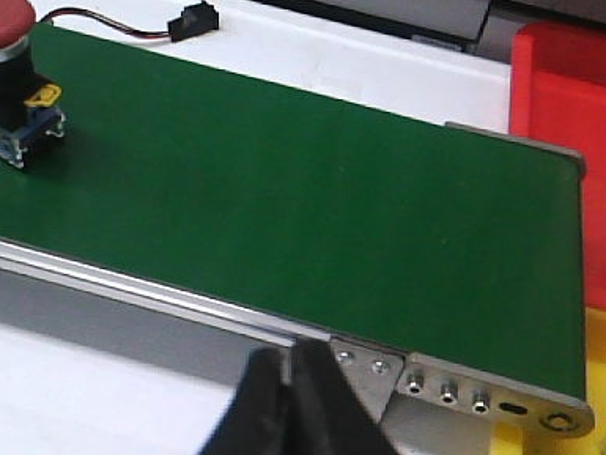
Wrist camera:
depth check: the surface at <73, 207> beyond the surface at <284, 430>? yes
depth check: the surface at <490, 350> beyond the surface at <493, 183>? no
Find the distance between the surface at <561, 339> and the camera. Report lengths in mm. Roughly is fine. about 347 mm
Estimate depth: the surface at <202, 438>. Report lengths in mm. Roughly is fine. about 370 mm
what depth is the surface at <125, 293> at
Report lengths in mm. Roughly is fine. about 341 mm
